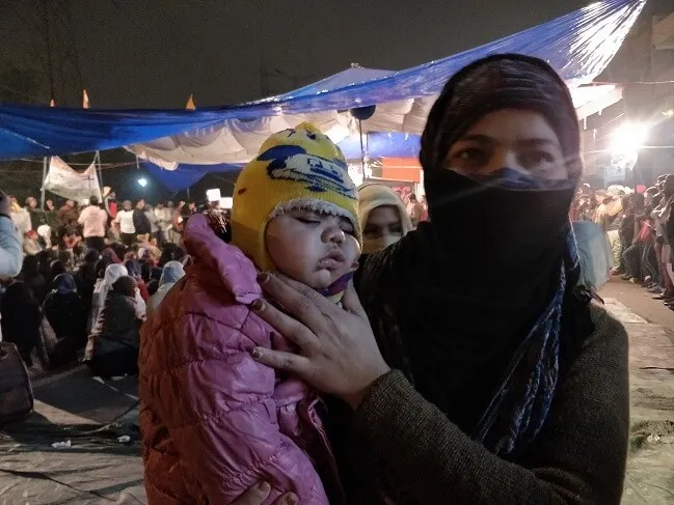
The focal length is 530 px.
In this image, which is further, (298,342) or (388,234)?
(388,234)

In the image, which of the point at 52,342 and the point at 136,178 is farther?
the point at 136,178

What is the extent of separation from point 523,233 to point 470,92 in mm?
338

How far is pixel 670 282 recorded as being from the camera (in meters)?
9.26

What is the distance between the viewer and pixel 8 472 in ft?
12.8

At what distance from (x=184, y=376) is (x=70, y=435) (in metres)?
4.36

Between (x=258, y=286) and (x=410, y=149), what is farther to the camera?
(x=410, y=149)

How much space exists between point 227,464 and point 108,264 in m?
6.86

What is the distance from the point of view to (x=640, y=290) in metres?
10.6

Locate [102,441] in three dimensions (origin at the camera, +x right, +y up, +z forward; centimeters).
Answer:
(-198, -159, 444)

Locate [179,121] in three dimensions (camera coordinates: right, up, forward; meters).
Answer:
(-1.38, 1.14, 4.61)

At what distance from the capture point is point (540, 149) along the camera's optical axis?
113cm

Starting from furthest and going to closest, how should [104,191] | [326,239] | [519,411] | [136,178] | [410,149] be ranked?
1. [136,178]
2. [104,191]
3. [410,149]
4. [326,239]
5. [519,411]

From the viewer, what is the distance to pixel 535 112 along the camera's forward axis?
1133 millimetres

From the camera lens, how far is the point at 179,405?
101 centimetres

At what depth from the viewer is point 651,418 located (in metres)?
4.67

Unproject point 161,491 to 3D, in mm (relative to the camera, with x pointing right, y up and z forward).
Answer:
(-376, -512, 1129)

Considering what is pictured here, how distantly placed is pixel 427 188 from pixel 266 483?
2.41 ft

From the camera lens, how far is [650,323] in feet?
26.3

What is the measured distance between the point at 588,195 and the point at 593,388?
17150 mm

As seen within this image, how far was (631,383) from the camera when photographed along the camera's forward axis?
18.0 ft

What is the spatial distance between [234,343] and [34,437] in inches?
178

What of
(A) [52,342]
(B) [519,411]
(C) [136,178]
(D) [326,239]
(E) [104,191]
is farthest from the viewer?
(C) [136,178]
